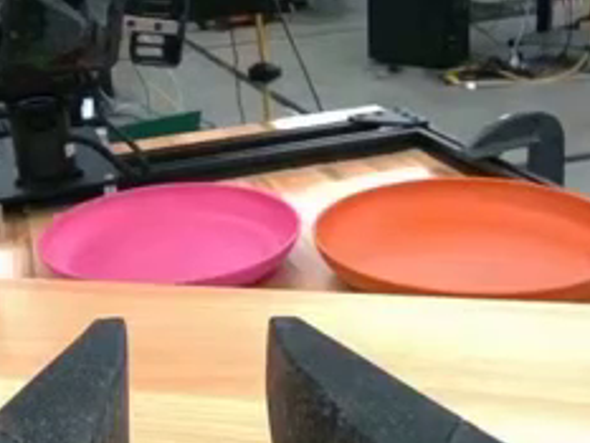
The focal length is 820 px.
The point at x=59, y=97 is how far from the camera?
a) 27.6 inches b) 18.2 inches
a
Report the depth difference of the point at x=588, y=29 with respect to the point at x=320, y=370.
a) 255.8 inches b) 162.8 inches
b
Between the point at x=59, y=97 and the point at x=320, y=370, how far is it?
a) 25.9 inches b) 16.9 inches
a
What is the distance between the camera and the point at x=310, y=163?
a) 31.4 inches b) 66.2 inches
a
